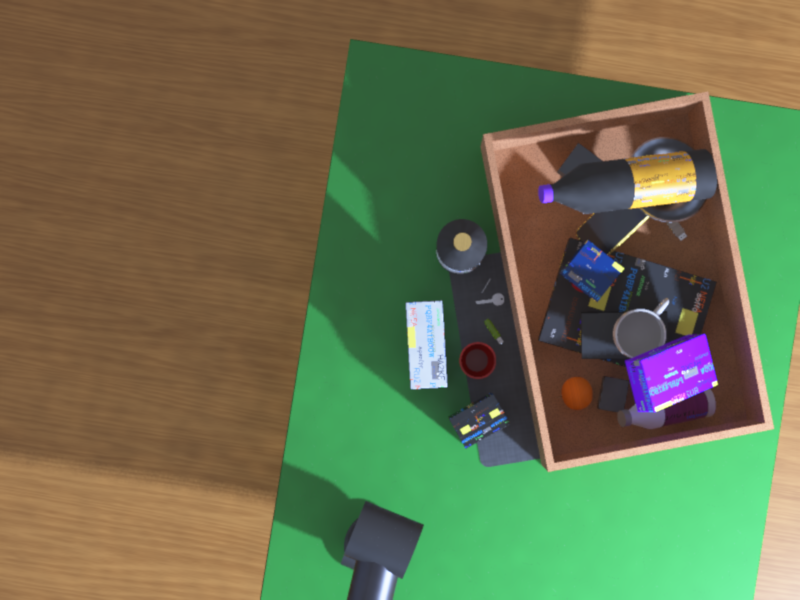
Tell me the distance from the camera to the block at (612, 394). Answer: 3.99 m
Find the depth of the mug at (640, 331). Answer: 3.93 m
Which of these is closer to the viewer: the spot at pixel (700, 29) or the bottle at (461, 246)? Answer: The bottle at (461, 246)
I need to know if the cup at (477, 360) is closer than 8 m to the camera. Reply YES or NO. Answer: YES
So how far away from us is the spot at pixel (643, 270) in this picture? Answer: 3.98 m
